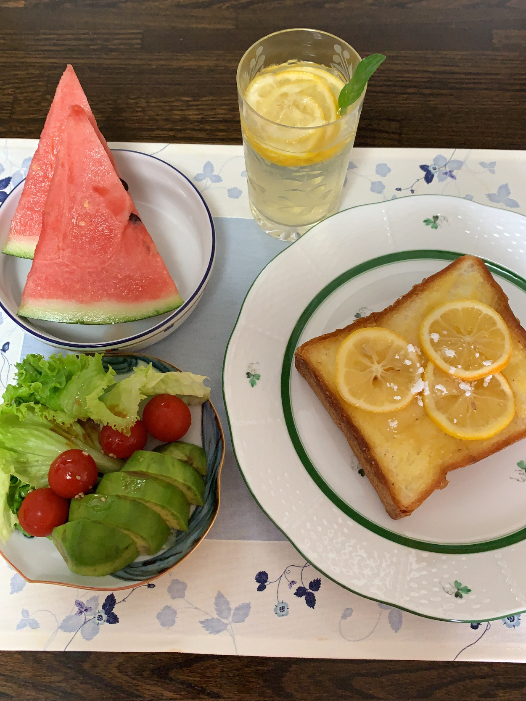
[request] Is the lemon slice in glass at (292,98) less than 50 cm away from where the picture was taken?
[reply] yes
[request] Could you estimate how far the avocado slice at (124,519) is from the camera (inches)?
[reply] about 12.3 in
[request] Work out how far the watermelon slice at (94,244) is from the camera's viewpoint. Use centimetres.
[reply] about 38.2 cm
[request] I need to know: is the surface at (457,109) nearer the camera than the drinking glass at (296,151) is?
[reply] no
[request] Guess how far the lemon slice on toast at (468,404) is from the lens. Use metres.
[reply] about 0.334 m
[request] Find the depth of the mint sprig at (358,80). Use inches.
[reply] about 13.0 in
